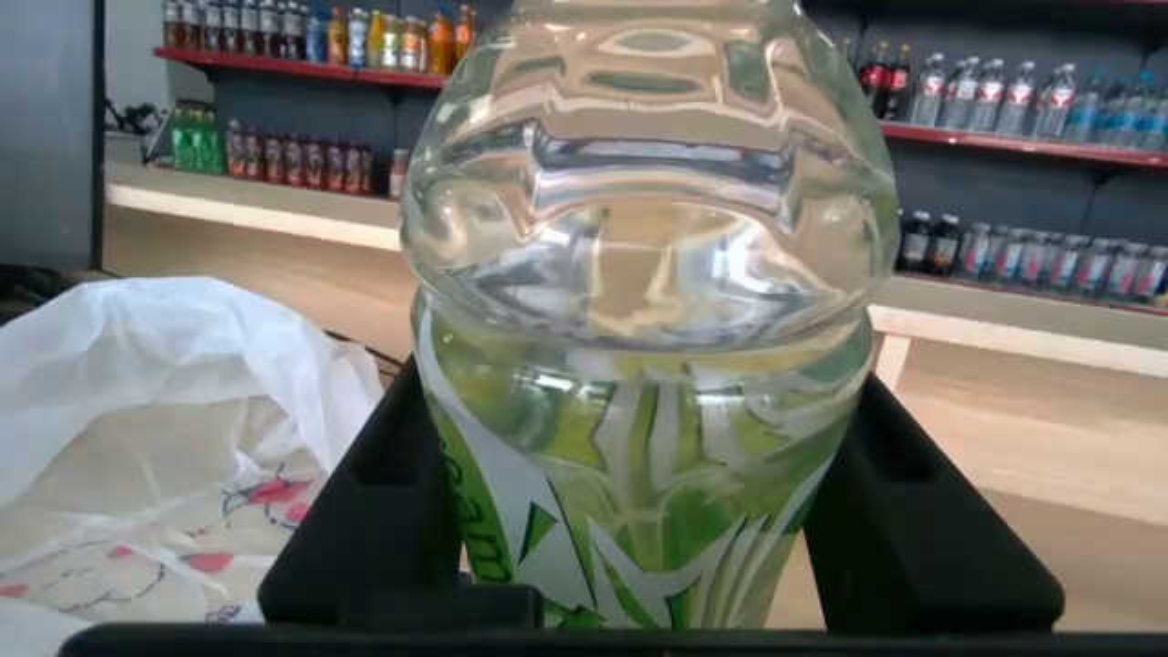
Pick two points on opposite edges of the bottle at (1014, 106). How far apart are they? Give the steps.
Real size ≈ 20.9 cm
Endpoints: (1008, 136), (1025, 63)
Size in the image = √((1025 − 1008)² + (136 − 63)²) = 75 px
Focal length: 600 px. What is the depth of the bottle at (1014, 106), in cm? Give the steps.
Distance = focal length × real size ÷ size in the image = 600 × 20.9 ÷ 75 = 167.2 cm
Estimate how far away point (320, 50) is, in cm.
182.5
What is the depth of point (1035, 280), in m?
1.589
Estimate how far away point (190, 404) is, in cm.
47.6
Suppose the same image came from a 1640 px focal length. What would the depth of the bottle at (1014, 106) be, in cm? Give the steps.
Distance = focal length × real size ÷ size in the image = 1640 × 20.9 ÷ 75 = 457.0 cm
